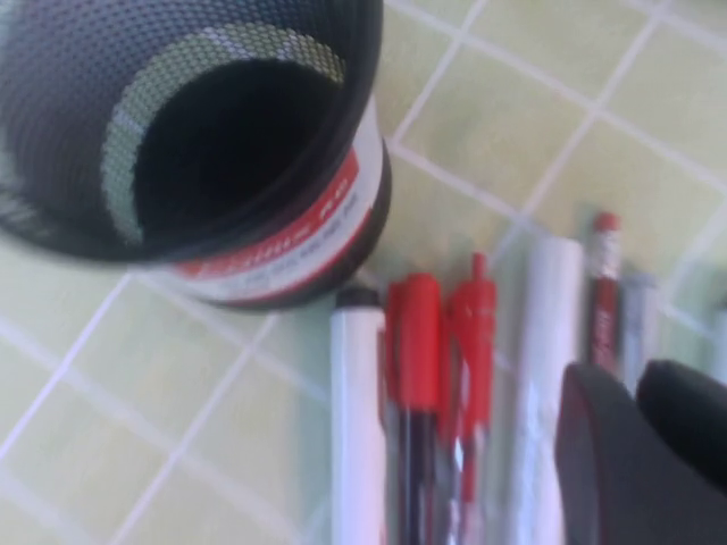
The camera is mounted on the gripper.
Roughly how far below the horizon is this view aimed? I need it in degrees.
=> approximately 80°
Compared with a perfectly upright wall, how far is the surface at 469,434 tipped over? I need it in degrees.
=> approximately 83°
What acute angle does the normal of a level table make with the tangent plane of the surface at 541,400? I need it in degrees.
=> approximately 88°
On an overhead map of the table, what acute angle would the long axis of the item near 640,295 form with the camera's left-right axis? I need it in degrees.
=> approximately 86°
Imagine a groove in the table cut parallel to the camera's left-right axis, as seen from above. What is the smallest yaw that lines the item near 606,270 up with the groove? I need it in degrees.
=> approximately 84°
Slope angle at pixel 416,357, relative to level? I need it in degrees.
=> approximately 4°
